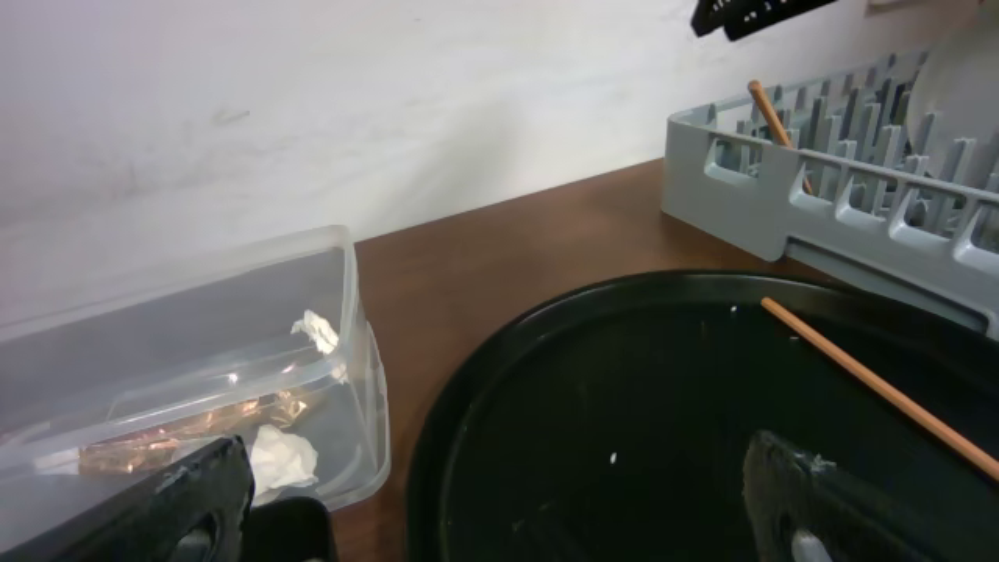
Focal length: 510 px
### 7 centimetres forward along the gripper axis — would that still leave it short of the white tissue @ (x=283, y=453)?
yes

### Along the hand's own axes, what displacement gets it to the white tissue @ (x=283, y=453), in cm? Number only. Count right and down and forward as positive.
(-12.4, 14.3, 14.6)

